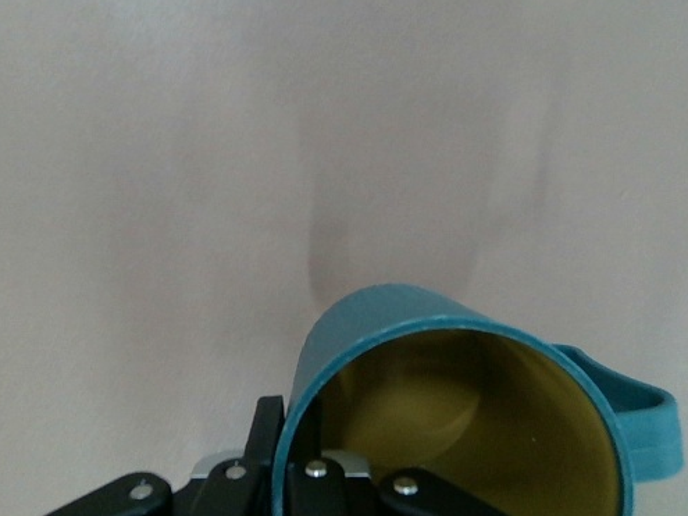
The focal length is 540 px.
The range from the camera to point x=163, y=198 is 22.9 cm.
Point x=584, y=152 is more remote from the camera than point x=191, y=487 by 13.0 cm.
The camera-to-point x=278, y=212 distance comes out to 23.7 cm.
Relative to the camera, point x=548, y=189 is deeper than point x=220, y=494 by 14.2 cm.
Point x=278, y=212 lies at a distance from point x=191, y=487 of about 13.7 cm.
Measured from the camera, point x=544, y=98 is 24.1 cm away.
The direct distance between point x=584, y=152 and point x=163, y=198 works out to 19.2 cm.
